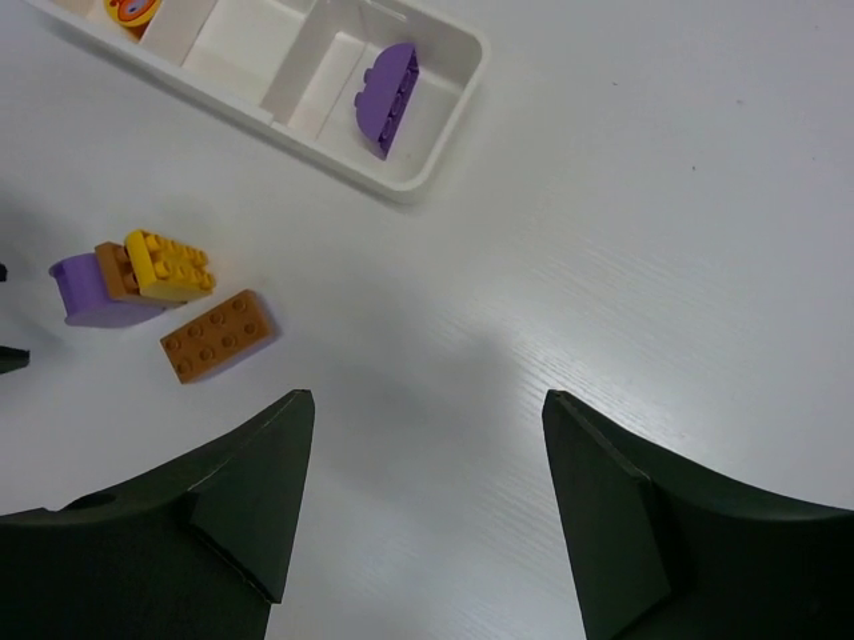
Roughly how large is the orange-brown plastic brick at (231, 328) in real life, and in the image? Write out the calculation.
Physical size ≈ 6.5 cm
Endpoints: (172, 363), (264, 310)
Size in the image = √((264 − 172)² + (363 − 310)²) = 106 px
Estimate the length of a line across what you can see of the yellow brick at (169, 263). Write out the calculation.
Physical size ≈ 3.4 cm
Endpoints: (159, 297), (176, 242)
Size in the image = √((176 − 159)² + (297 − 242)²) = 58 px
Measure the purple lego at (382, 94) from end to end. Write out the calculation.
Physical size ≈ 6.0 cm
Endpoints: (367, 136), (403, 42)
Size in the image = √((403 − 367)² + (136 − 42)²) = 101 px
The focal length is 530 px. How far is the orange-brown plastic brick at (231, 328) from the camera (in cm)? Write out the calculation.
Distance = focal length × physical size / size in the image = 530 × 6.5 / 106 = 32.5 cm
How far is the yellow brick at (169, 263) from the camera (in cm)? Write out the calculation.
Distance = focal length × physical size / size in the image = 530 × 3.4 / 58 = 31.1 cm
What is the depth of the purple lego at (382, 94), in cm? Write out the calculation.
Distance = focal length × physical size / size in the image = 530 × 6.0 / 101 = 31.5 cm
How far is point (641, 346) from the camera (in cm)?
31.8
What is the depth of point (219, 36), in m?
0.348
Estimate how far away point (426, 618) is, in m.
0.318
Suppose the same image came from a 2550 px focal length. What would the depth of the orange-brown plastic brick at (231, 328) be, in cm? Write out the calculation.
Distance = focal length × physical size / size in the image = 2550 × 6.5 / 106 = 156.4 cm
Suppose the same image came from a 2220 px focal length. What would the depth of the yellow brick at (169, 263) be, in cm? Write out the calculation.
Distance = focal length × physical size / size in the image = 2220 × 3.4 / 58 = 130.1 cm
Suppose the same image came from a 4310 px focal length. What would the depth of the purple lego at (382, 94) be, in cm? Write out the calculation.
Distance = focal length × physical size / size in the image = 4310 × 6.0 / 101 = 256.0 cm
